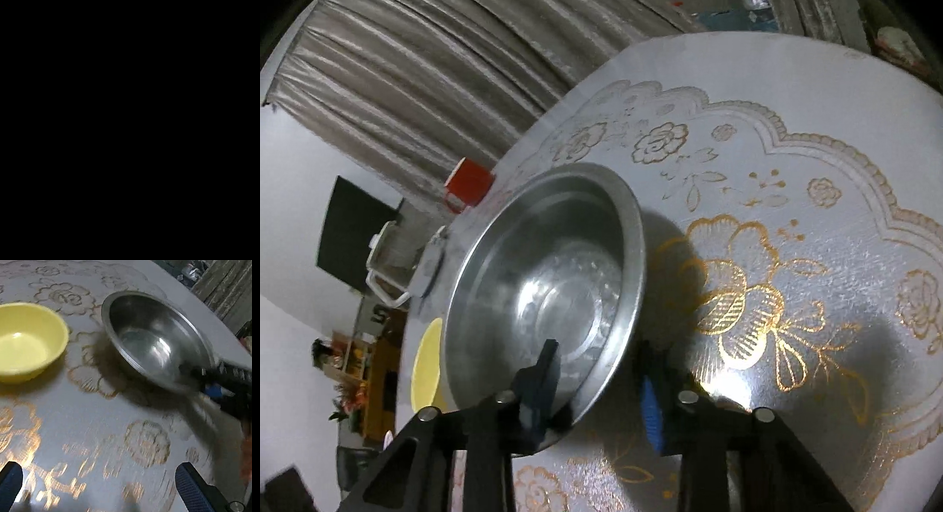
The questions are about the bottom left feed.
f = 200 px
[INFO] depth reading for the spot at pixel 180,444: 0.234 meters.
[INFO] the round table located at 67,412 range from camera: 0.202 meters.
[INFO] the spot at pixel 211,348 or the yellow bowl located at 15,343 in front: The yellow bowl located at 15,343.
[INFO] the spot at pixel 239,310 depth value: 2.001 meters.
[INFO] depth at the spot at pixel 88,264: 0.458 meters.
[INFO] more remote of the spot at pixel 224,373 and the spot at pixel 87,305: The spot at pixel 87,305.
